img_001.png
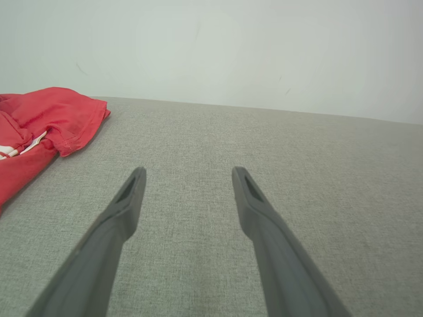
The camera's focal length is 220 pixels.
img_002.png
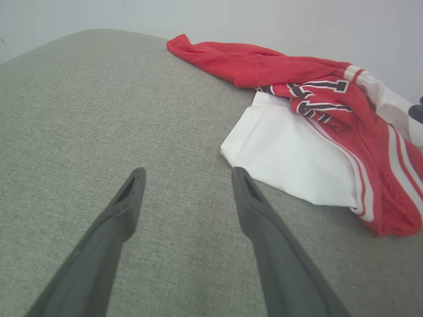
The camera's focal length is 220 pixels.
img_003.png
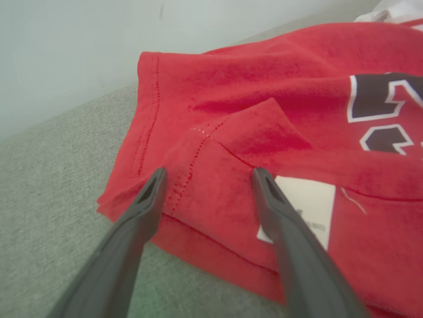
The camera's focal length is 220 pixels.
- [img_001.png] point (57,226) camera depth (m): 0.174
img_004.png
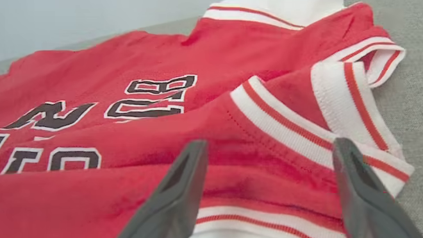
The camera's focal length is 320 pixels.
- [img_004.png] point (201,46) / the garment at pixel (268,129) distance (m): 0.182
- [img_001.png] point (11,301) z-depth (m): 0.127
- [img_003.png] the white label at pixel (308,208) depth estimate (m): 0.097
